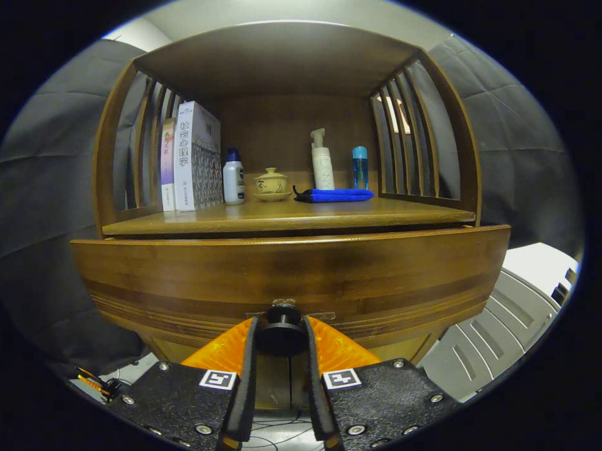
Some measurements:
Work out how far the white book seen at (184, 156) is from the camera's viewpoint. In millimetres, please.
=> 298 mm.
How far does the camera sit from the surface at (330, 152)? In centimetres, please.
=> 52.0 cm.
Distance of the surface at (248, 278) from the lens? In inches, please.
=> 5.6 in.
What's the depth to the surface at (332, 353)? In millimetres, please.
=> 85 mm.
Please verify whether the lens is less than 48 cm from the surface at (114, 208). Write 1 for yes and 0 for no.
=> 1
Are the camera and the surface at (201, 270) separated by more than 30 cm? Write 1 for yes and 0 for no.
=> 0
